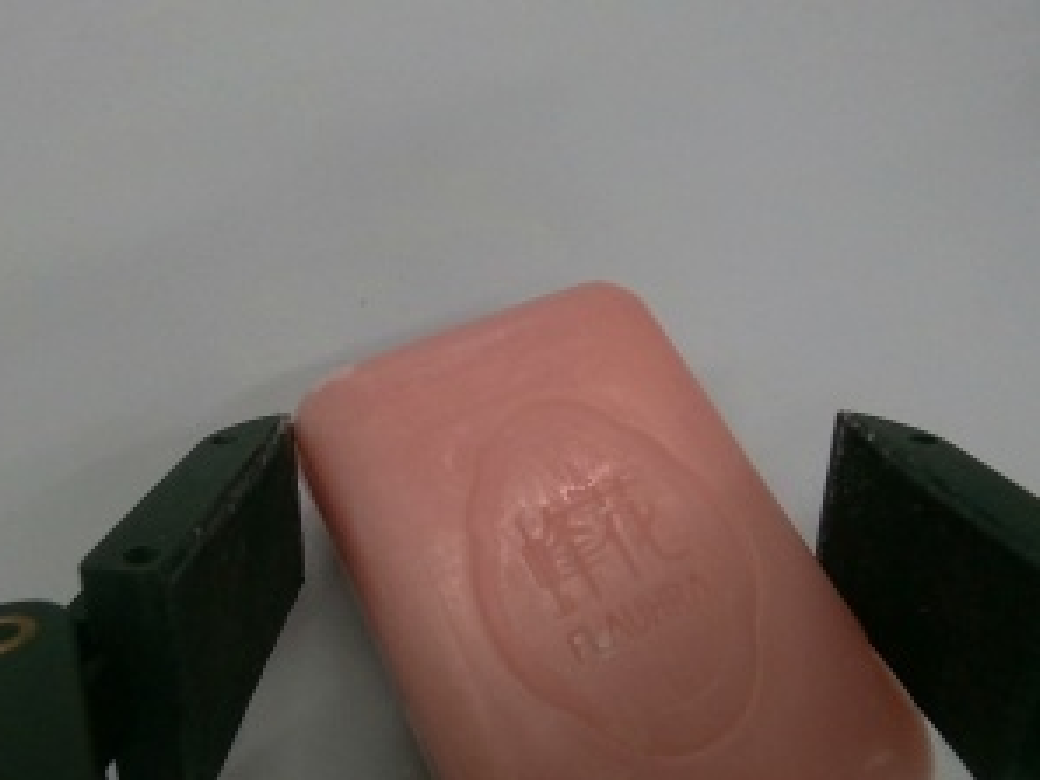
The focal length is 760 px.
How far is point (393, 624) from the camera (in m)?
0.09
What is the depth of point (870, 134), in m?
0.17
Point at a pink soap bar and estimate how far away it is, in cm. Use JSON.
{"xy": [653, 694], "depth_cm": 8.1}
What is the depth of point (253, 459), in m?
0.08
